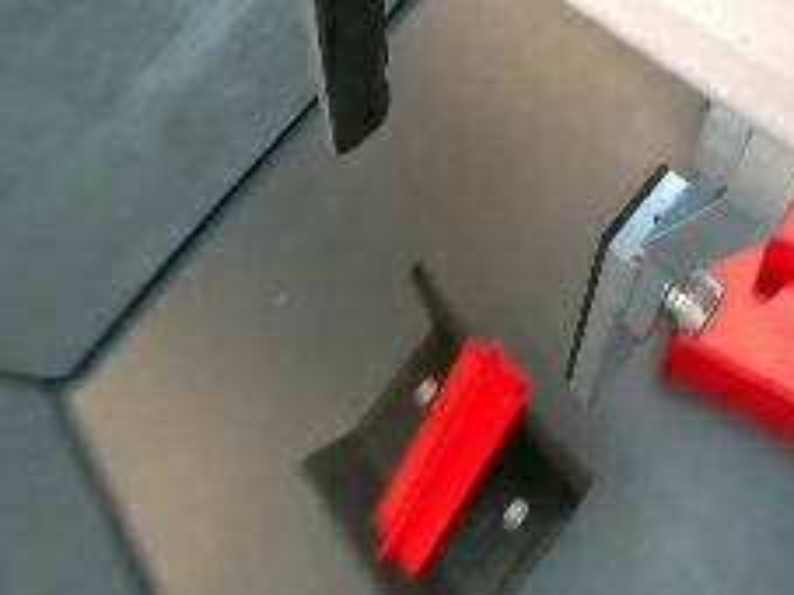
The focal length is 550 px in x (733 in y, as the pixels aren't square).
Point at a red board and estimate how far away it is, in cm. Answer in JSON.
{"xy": [484, 393], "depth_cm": 25.4}
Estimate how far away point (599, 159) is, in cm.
36.2
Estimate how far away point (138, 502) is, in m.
0.361
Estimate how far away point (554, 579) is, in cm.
30.6
